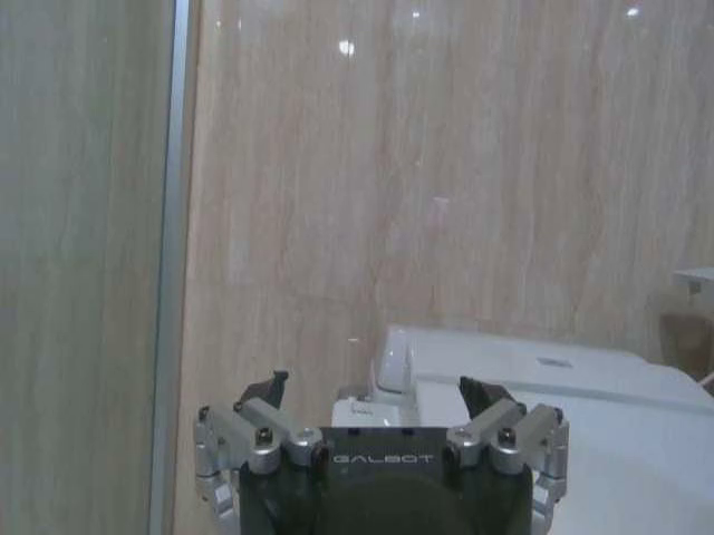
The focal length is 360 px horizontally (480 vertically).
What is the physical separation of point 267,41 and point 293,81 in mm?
75

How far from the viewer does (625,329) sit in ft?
2.28

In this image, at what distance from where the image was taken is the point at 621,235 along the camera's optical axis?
68.7 centimetres

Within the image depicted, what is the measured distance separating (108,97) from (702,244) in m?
1.12

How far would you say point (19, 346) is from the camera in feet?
2.17

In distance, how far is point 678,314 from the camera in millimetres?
676

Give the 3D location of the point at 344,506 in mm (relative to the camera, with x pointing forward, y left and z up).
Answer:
(106, 4, -51)

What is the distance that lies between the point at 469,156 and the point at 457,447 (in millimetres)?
660

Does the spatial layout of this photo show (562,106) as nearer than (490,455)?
No

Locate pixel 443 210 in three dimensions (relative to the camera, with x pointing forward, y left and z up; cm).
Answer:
(71.9, -17.2, 9.4)

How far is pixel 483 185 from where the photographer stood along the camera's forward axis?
2.344 ft

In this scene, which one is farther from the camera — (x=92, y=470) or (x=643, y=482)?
(x=92, y=470)

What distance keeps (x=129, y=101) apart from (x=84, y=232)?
0.19 m

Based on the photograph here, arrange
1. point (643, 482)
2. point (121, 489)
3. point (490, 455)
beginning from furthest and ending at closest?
point (121, 489) → point (643, 482) → point (490, 455)

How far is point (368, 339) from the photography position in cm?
71.3

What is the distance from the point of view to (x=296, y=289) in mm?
699

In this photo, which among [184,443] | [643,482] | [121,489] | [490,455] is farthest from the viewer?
[121,489]

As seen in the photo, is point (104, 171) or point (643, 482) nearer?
point (643, 482)

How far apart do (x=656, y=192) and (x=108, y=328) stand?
1.07 metres

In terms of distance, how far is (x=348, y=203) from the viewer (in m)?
0.71

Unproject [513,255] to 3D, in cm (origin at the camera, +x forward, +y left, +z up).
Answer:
(71.9, -31.3, 2.7)

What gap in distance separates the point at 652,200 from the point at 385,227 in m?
0.52

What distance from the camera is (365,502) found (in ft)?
0.35
